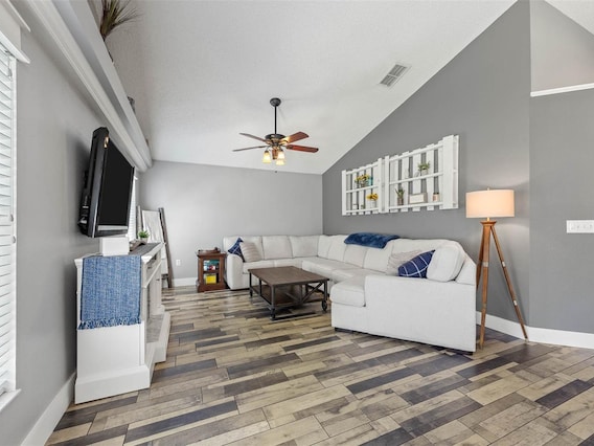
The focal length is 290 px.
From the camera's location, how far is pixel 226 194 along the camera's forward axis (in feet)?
19.3

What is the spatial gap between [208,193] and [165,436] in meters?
4.62

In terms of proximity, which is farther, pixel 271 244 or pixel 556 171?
pixel 271 244

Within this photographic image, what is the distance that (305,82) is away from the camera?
3614 mm

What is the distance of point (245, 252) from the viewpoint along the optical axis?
520 centimetres

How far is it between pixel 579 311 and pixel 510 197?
4.08ft

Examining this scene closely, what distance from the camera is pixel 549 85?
2740 millimetres

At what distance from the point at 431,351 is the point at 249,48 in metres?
3.43

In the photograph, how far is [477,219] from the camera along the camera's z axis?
3.22 m

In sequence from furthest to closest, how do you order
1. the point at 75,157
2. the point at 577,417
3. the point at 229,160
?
the point at 229,160 > the point at 75,157 > the point at 577,417

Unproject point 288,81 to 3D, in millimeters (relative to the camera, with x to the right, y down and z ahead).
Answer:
(-102, -1735, 3553)

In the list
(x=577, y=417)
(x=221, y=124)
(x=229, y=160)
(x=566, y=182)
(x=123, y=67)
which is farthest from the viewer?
(x=229, y=160)

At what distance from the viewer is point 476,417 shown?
165 cm

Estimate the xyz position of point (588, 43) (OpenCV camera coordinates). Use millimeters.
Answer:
(3111, -1916, 2933)

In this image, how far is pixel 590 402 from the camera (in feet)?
5.75

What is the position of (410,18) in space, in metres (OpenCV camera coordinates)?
(1.17, -2.10, 2.92)

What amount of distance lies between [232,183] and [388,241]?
3.30 m

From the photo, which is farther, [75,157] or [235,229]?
[235,229]

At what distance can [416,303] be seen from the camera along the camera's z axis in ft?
8.53

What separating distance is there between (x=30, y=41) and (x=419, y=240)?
3945 mm

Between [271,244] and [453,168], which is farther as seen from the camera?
[271,244]

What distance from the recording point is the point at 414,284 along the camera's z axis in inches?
103

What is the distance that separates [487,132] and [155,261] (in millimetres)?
3825
